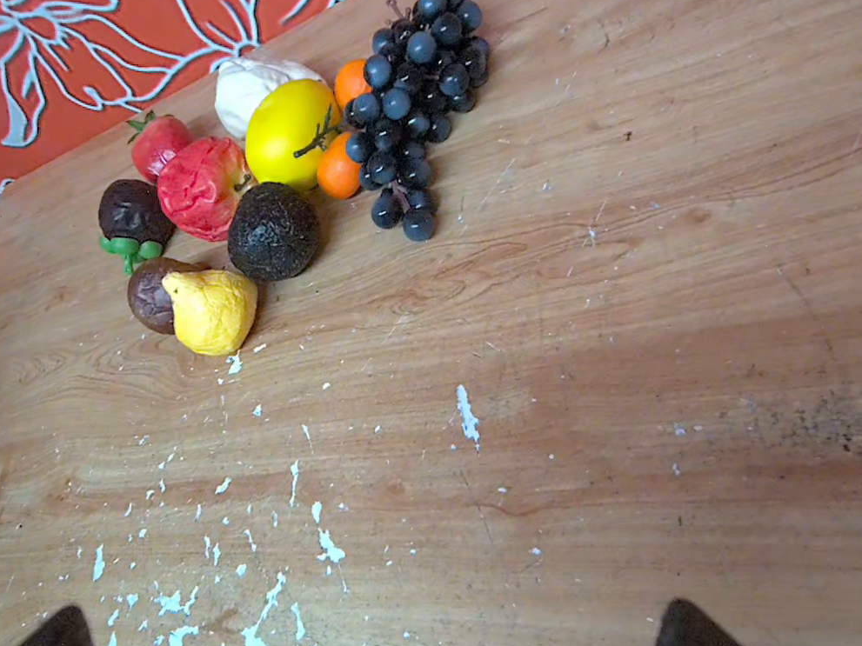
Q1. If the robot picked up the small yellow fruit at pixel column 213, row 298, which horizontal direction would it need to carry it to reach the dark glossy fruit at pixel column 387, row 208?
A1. Right

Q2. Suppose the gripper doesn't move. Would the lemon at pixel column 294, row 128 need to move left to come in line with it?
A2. No

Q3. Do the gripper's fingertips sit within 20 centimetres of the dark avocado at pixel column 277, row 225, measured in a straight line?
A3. No

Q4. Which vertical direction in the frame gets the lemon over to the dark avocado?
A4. Down

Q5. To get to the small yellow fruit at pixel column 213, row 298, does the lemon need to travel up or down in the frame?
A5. Down

